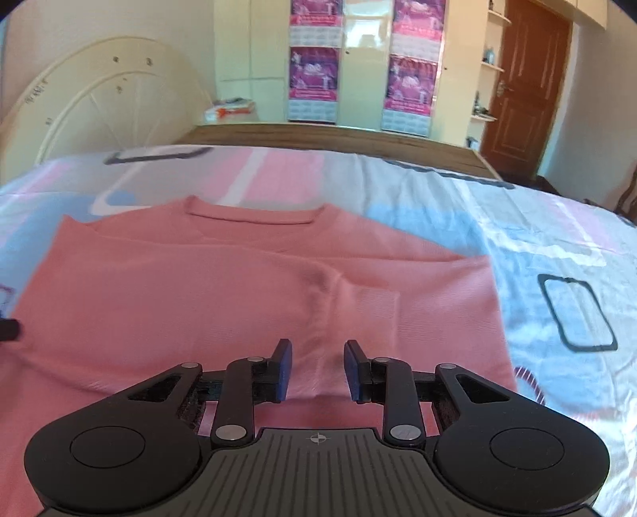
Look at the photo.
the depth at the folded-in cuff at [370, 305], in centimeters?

Around 22.9cm

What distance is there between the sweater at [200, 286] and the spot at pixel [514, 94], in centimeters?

Around 326.7cm

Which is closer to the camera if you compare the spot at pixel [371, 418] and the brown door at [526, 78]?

The spot at pixel [371, 418]

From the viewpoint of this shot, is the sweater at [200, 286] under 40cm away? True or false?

True

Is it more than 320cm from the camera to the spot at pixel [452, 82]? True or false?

False

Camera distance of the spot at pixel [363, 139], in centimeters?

Around 163.3cm

